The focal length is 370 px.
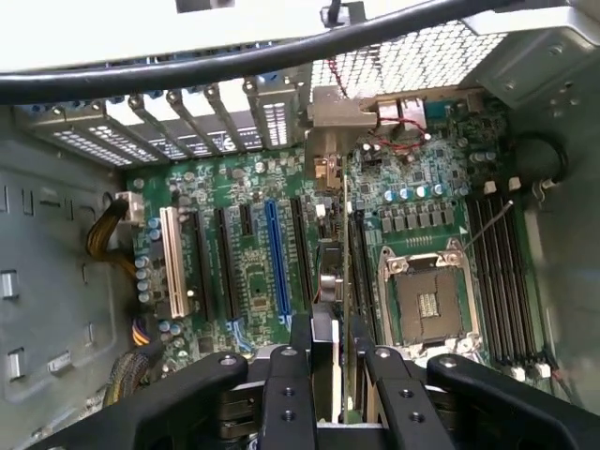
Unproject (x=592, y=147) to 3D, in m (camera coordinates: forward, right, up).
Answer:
(0.228, 0.184, 0.051)

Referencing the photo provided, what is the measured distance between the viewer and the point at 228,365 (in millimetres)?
102

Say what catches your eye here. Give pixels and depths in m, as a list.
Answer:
- socket (427, 306): 0.296 m

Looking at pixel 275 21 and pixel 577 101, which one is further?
pixel 577 101

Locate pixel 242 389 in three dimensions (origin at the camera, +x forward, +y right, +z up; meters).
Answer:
(0.098, -0.015, -0.043)

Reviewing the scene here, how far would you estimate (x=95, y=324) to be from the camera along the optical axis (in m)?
0.248

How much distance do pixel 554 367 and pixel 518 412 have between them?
10.11 inches

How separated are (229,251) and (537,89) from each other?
9.37 inches

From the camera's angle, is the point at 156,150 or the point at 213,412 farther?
the point at 156,150

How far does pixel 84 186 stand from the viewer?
25.5 cm

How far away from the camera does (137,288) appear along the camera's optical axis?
1.016ft

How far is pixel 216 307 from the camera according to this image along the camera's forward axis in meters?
0.295

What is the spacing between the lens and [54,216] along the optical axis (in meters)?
0.219

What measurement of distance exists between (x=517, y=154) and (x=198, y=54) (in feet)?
0.861

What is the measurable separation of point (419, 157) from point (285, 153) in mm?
111

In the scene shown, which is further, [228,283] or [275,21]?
[228,283]

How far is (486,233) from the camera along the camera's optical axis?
0.980 feet

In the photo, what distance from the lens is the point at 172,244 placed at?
288 mm
